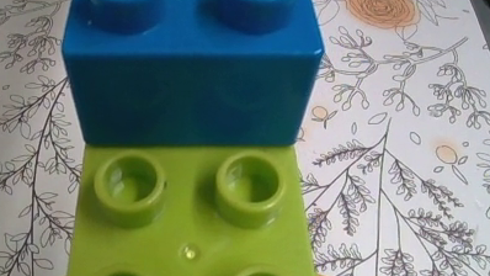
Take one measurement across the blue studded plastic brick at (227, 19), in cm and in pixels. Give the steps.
Actual span: about 3.2 cm
Edge pixels: (68, 19), (315, 19)
Apparent span = 315 - 68 = 247 px
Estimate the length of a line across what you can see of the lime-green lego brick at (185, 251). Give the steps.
Actual span: about 3.3 cm
Edge pixels: (72, 251), (310, 251)
Apparent span = 310 - 72 = 238 px
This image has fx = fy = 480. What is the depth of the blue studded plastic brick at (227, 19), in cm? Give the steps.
Distance = focal length * actual span / apparent span = 480 * 3.2 / 247 = 6.2 cm
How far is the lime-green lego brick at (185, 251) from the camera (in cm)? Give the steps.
Distance = focal length * actual span / apparent span = 480 * 3.3 / 238 = 6.7 cm
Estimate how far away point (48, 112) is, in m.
0.21
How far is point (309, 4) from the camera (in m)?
0.07
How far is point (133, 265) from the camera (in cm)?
6.0
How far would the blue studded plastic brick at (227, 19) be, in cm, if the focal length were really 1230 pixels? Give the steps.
Distance = focal length * actual span / apparent span = 1230 * 3.2 / 247 = 15.9 cm
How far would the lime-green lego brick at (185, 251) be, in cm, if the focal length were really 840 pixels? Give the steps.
Distance = focal length * actual span / apparent span = 840 * 3.3 / 238 = 11.6 cm
